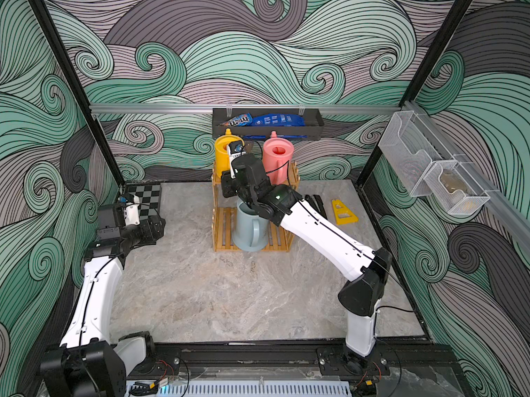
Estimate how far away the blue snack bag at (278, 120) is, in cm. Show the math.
True span ≈ 19.9 cm
Edges: (252, 120), (305, 120)
Span in the image = 305 - 252 = 53 px
Focal length ≈ 250 px
Depth = focal length * true span / span in the image = 250 * 19.9 / 53 = 93.9 cm
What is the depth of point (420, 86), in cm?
88.7
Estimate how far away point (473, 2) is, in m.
0.709
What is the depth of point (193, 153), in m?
1.163
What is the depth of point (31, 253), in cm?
71.6
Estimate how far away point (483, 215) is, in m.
0.677
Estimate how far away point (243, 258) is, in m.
0.970
